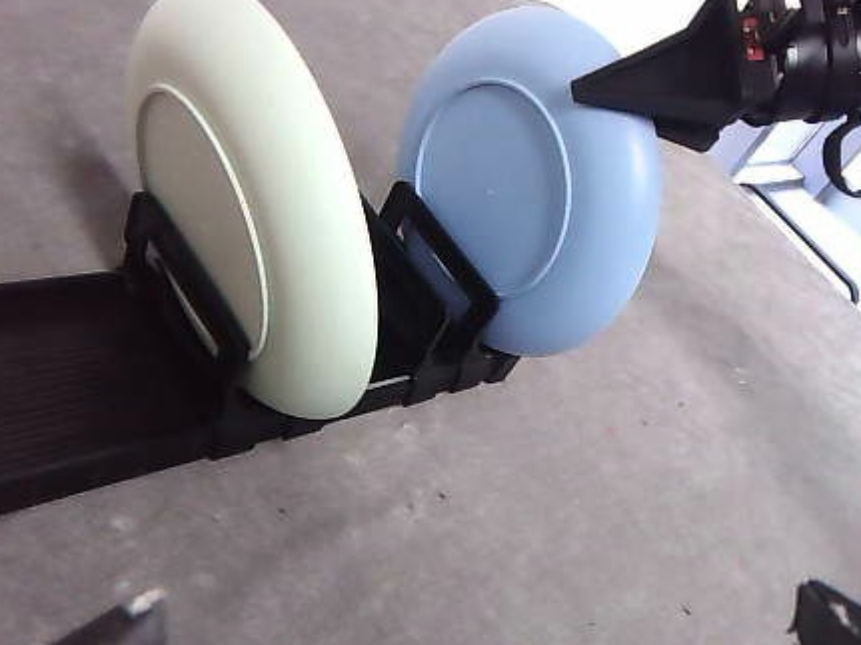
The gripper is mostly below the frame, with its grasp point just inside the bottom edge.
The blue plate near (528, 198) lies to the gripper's right.
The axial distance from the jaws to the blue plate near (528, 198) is 39.6 centimetres.
